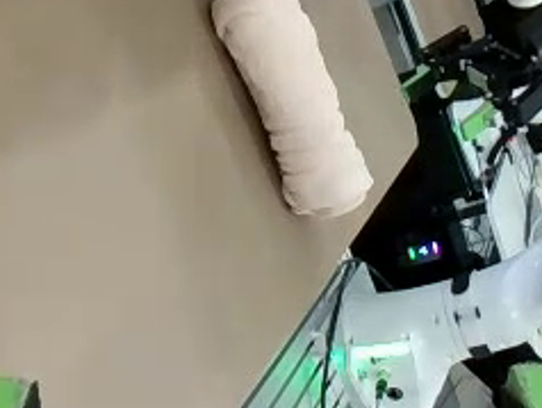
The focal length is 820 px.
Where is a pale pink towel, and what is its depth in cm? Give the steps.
Location: (260, 23)
Endpoints: (259, 111), (331, 82)
Size in pixels = sqrt((331 - 259)**2 + (111 - 82)**2) = 78 px
Real size ~ 6.5 cm
Distance = focal length * real size / size in pixels = 820 * 6.5 / 78 = 68.3 cm
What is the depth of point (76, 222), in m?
0.46
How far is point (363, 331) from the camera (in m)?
1.09
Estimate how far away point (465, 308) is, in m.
1.03
